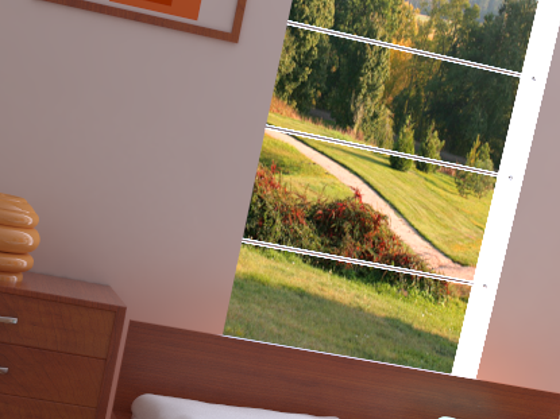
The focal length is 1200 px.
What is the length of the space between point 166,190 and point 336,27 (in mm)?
2498

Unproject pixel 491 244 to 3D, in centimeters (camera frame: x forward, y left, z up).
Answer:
(418, -72, -12)

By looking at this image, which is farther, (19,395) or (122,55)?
(122,55)

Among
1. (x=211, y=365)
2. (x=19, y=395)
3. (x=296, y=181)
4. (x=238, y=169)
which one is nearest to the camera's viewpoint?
(x=19, y=395)

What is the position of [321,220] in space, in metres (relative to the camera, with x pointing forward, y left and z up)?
(6.09, -0.21, -0.06)

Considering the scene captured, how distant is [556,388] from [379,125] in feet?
7.38

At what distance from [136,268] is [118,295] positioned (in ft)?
0.73

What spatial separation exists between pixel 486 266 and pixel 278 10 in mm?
1148

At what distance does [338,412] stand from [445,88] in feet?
9.26

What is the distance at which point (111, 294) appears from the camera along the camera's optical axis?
354cm

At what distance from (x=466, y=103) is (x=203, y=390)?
303 centimetres

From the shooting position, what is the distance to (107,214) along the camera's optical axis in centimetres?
372

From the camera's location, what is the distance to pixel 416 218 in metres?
6.18

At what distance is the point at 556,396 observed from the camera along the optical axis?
3.88m

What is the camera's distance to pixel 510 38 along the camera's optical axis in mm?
6175

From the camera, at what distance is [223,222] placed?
3.81 meters

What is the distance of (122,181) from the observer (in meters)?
3.72

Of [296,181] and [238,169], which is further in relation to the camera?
[296,181]

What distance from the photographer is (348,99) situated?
607 centimetres

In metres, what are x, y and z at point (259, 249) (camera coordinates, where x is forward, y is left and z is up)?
(6.02, 0.10, -0.20)

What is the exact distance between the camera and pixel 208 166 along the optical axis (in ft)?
12.4

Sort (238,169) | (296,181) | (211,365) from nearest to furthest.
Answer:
(211,365), (238,169), (296,181)
